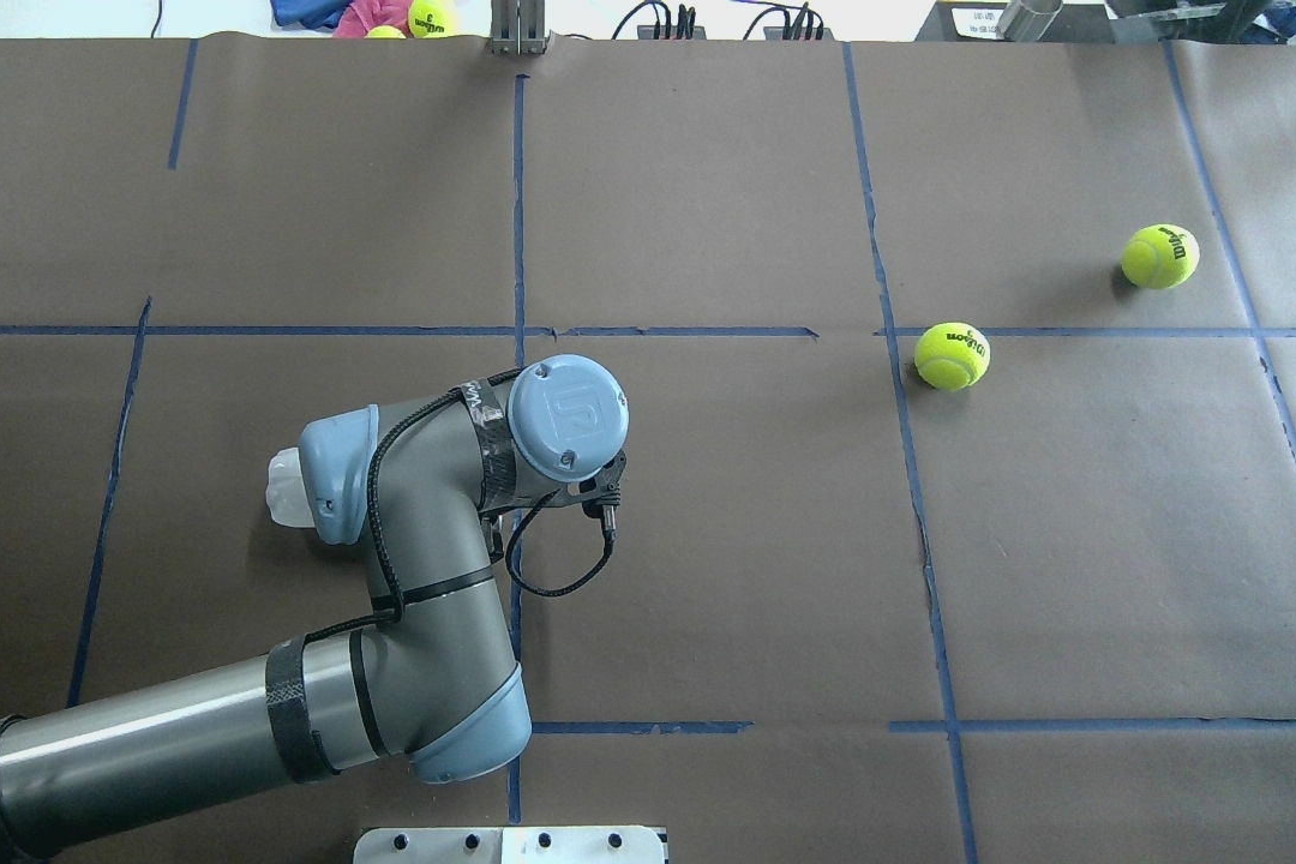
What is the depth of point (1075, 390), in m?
0.881
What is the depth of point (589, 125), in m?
0.994
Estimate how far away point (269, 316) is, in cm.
90.0
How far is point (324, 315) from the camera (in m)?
0.900
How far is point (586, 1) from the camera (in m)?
1.202
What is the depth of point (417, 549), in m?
0.476
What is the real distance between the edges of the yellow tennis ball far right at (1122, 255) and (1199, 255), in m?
0.066
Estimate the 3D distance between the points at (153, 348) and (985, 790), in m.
0.910
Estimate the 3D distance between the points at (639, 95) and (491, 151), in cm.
19.8
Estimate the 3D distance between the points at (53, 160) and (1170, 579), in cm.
126.9
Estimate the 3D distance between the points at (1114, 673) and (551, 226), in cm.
71.1
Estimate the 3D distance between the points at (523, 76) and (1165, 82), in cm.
78.2
